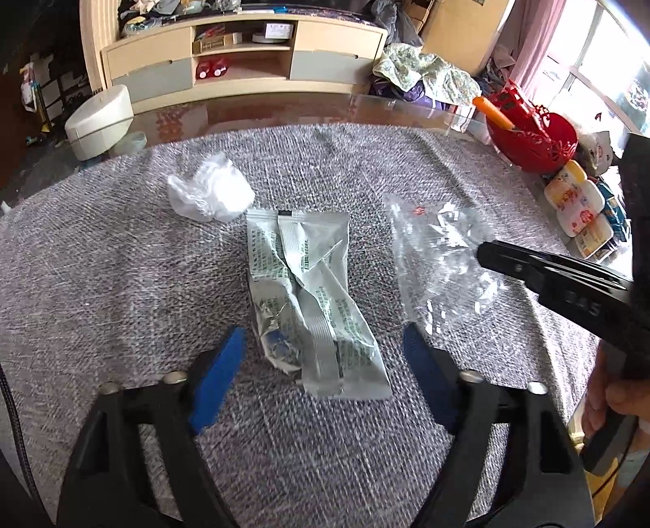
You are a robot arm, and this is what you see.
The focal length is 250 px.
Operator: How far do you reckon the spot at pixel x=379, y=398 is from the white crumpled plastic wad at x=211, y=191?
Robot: 15.6 centimeters
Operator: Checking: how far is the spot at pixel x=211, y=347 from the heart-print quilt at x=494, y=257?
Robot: heart-print quilt not visible
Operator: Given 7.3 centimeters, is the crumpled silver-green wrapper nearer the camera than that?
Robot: no
